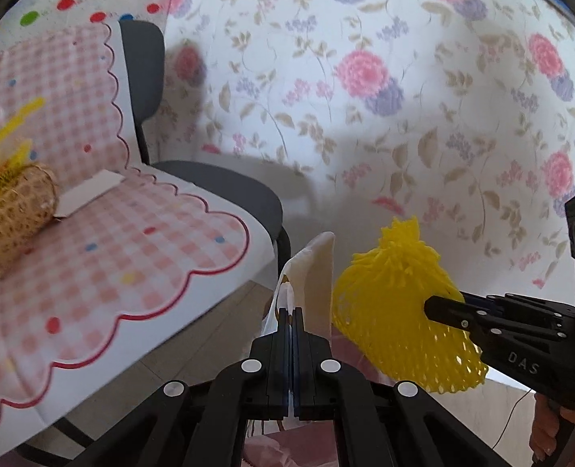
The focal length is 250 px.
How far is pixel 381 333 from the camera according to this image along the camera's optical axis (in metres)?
0.174

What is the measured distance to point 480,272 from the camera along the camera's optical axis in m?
0.465

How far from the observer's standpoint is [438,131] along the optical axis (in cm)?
39.7

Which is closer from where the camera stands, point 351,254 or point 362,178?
point 362,178

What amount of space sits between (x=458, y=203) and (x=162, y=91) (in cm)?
67.1

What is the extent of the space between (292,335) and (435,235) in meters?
0.518

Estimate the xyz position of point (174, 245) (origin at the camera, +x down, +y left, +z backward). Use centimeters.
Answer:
(1.0, 11.2, -22.7)

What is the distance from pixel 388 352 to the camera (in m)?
0.173

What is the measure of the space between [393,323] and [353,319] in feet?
0.107

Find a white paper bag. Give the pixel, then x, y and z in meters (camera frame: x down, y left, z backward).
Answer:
(317,287), at (0.033, -0.018, -0.149)

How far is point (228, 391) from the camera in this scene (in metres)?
0.060

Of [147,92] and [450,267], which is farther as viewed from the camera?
[450,267]

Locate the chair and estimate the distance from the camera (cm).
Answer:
(222,190), 32.9 cm

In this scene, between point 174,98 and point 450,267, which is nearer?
point 450,267

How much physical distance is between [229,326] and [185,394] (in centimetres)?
66.8

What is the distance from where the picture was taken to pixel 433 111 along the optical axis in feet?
1.260

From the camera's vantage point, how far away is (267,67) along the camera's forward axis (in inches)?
19.19

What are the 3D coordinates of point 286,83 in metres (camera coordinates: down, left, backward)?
(-0.340, 0.001, -0.490)

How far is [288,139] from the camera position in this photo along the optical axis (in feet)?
1.819

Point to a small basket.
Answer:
(13, 210)
